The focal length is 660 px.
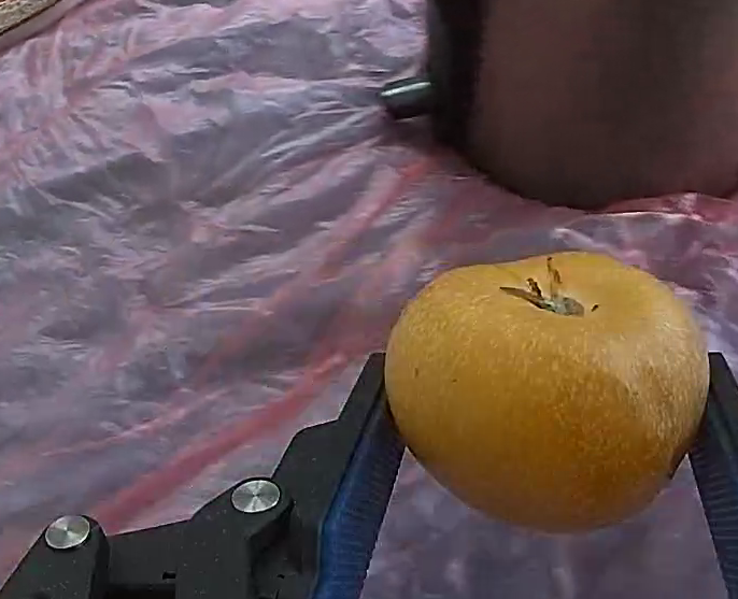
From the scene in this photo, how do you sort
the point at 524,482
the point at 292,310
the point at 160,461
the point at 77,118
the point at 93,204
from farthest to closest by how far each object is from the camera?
1. the point at 77,118
2. the point at 93,204
3. the point at 292,310
4. the point at 160,461
5. the point at 524,482

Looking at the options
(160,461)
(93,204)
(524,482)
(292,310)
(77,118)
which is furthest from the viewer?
(77,118)

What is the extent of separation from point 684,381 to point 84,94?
11.13 inches

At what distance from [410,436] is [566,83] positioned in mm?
147

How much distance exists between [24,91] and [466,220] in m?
0.234

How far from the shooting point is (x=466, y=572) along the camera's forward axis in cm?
15.5

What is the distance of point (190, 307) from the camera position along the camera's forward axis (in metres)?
0.212

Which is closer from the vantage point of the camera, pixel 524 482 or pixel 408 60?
pixel 524 482

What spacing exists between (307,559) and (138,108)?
0.781 ft

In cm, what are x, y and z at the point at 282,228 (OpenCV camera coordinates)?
(-3.0, -2.4, 22.8)

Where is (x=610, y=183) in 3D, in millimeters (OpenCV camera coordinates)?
(85, -40, 219)

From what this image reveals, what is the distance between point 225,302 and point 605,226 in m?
0.128

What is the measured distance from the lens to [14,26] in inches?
12.65

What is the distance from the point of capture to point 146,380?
198 mm

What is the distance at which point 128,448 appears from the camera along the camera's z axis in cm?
18.5

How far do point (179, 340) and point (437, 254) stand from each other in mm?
88

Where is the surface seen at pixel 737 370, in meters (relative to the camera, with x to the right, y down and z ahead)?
(0.105, 0.024, 0.170)

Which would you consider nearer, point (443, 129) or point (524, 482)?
point (524, 482)

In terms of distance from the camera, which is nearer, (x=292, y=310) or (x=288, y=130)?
(x=292, y=310)

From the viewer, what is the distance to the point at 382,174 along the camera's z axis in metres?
0.241

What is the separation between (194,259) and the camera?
0.731 ft

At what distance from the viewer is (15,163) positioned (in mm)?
260

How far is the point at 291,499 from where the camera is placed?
0.276ft
